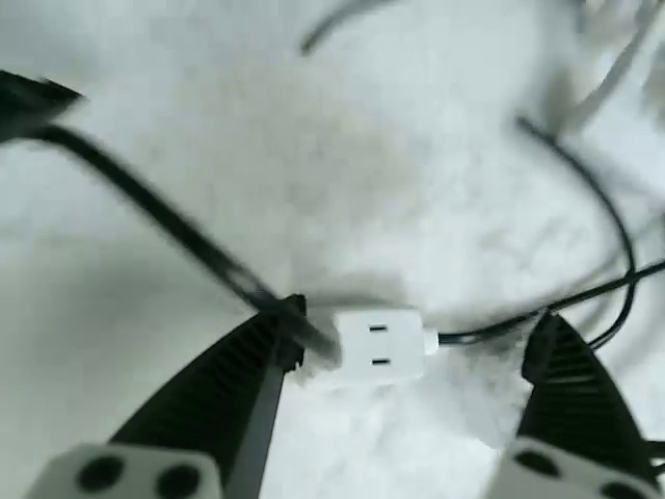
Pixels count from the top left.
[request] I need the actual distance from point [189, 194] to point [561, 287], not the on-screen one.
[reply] 0.162 m.
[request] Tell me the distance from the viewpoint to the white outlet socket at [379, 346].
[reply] 0.172 m.
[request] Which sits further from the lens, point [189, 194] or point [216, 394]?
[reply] Point [189, 194].
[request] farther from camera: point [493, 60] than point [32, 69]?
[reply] Yes.
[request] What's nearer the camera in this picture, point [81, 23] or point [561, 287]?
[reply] Point [81, 23].
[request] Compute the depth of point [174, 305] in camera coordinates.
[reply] 0.180 m.
